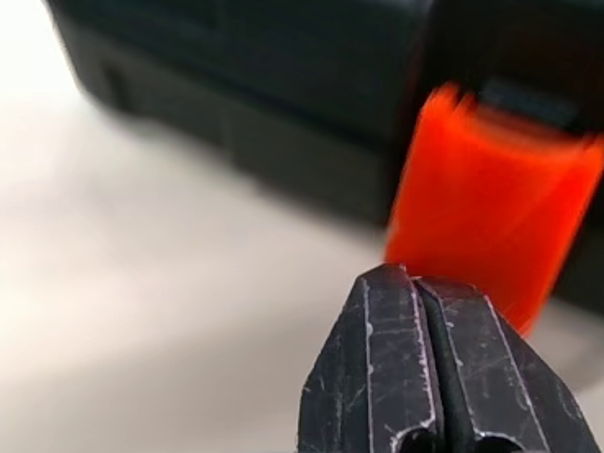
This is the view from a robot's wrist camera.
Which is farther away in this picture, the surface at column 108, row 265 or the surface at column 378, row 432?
the surface at column 108, row 265
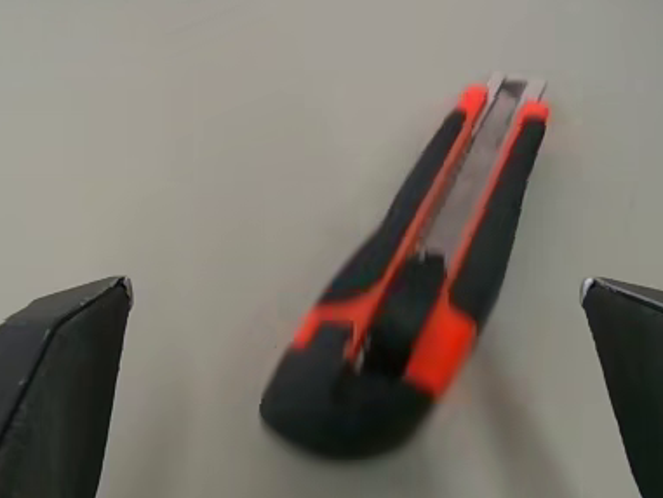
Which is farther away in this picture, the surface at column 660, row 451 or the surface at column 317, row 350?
the surface at column 317, row 350
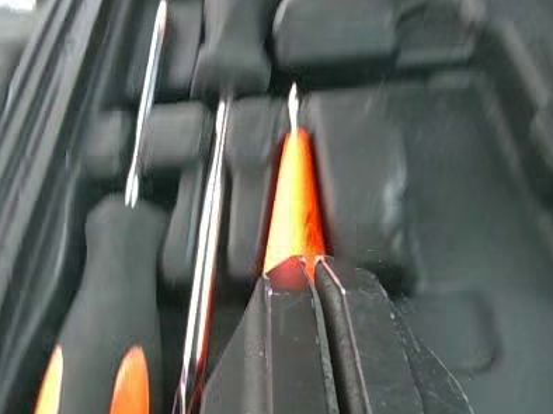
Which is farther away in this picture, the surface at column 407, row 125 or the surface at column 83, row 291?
the surface at column 407, row 125
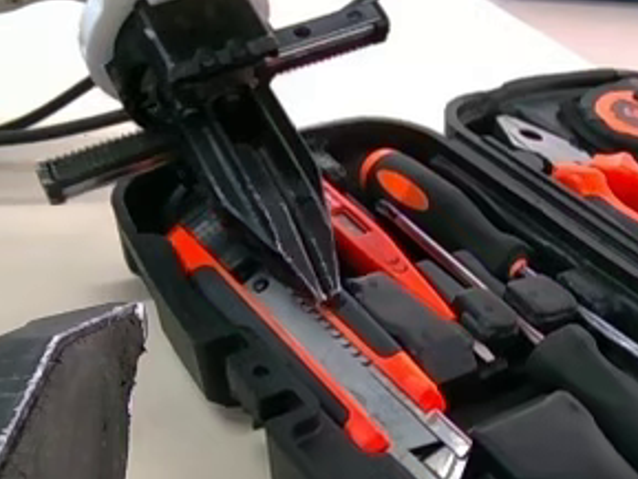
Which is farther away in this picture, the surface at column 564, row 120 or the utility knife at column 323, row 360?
the surface at column 564, row 120
